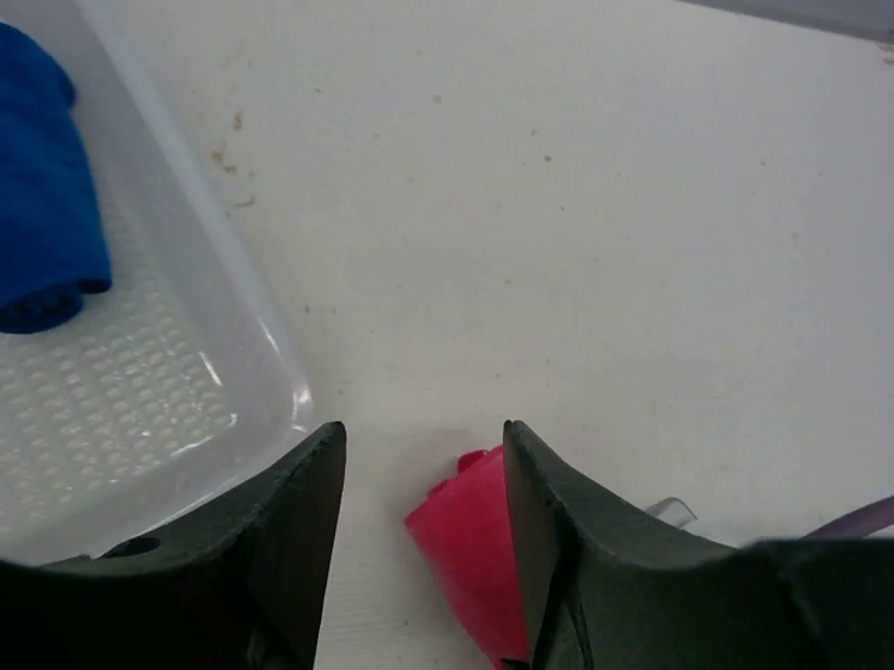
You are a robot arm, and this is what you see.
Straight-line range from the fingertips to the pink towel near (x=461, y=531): 7 in.
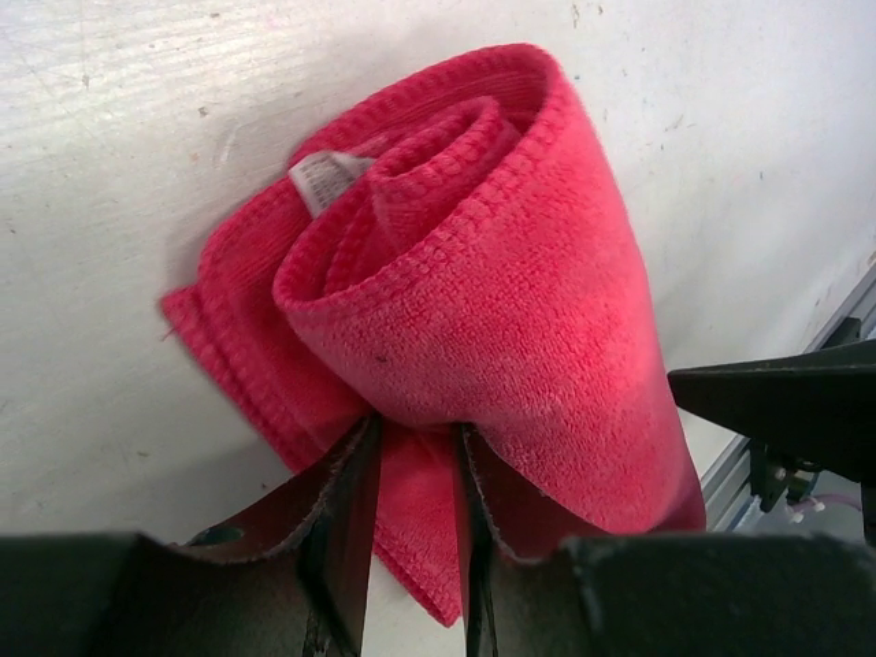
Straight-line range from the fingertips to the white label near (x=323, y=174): 3 in.
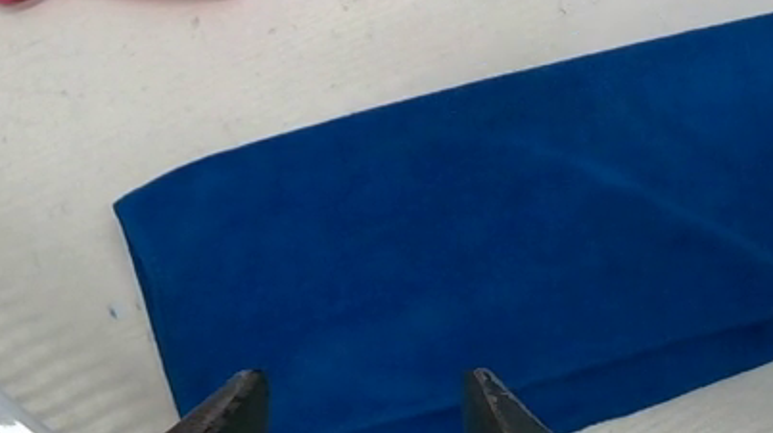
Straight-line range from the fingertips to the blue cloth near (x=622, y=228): 8 in.
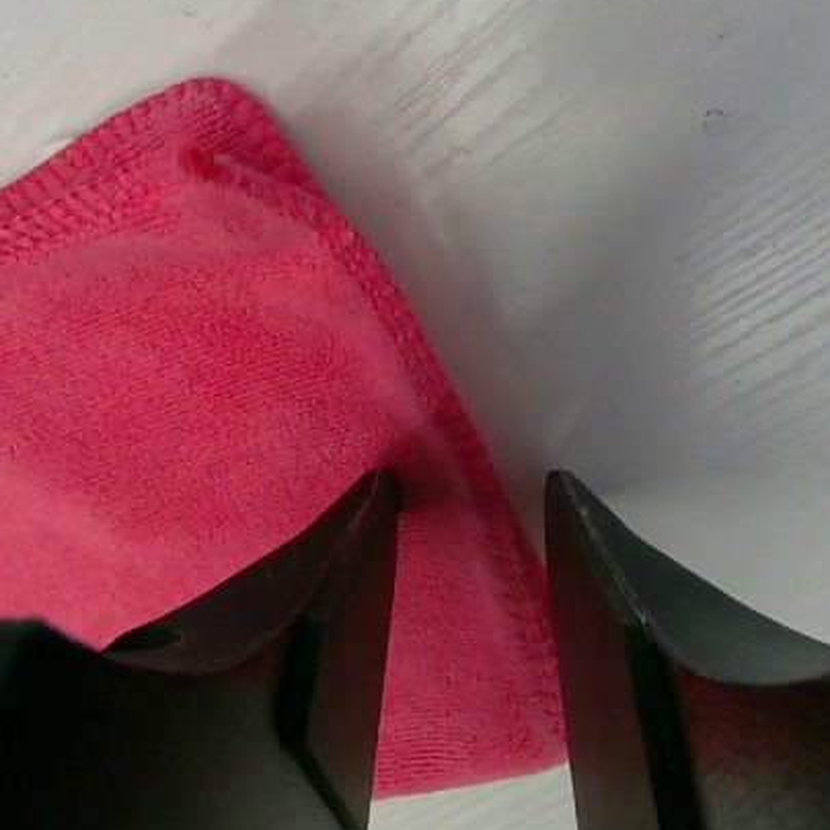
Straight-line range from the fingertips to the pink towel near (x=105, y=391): 3 in.
